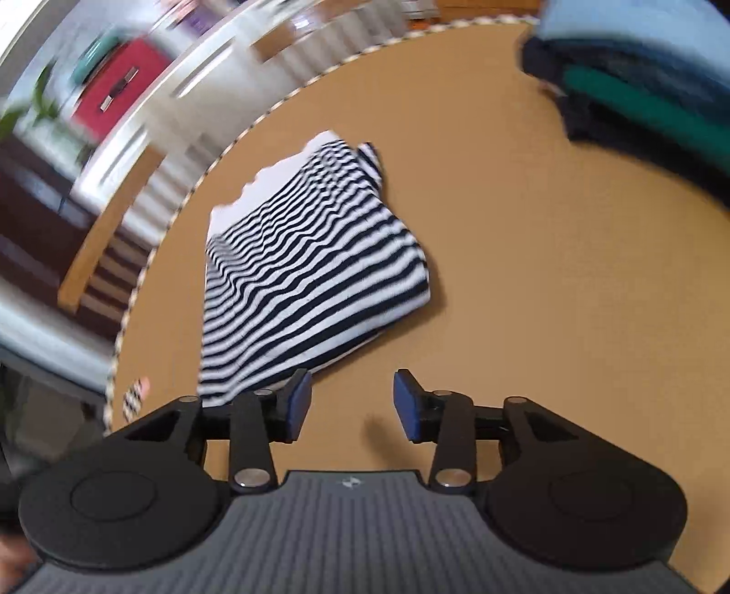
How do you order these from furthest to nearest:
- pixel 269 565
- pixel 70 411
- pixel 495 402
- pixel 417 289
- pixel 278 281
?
1. pixel 70 411
2. pixel 278 281
3. pixel 417 289
4. pixel 495 402
5. pixel 269 565

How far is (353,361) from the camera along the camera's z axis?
235mm

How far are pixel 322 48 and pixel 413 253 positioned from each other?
0.932 meters

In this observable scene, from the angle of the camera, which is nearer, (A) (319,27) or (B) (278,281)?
(B) (278,281)

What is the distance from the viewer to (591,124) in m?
0.188

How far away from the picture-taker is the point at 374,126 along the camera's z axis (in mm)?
371

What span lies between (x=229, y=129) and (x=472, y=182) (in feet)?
3.750

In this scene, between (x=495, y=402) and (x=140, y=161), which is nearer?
(x=495, y=402)

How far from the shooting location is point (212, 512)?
0.045m

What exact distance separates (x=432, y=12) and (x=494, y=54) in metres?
0.777

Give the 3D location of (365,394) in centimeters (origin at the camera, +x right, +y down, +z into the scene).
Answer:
(0.8, 6.2, 22.1)

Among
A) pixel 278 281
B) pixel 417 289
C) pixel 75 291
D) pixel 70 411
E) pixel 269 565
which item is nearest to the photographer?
pixel 269 565

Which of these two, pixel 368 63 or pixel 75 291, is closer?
pixel 368 63

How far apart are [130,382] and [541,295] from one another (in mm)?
506

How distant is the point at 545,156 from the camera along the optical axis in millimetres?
231

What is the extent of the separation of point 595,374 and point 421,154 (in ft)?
0.804

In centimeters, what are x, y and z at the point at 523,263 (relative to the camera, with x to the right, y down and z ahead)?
(11.2, -2.5, 20.6)

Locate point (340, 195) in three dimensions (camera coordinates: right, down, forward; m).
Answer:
(-0.013, -0.101, 0.317)

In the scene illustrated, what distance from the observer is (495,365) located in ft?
0.613

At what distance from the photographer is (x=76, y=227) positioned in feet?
4.567

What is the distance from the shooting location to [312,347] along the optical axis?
0.806 ft

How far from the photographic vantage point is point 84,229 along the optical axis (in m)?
1.422

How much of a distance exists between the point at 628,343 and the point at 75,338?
2429 millimetres
